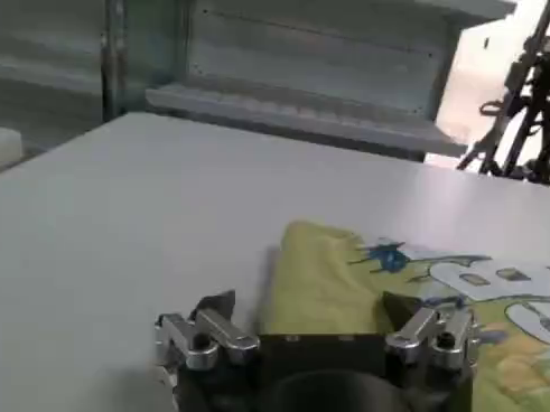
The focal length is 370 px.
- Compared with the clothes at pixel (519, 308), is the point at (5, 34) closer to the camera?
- Nope.
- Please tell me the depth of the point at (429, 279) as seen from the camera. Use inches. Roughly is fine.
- The z-distance from the camera to the point at (429, 279) is 11 inches.
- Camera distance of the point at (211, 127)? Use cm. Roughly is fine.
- The distance between the lens and the point at (211, 127) is 56 centimeters.
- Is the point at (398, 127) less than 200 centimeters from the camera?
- Yep.
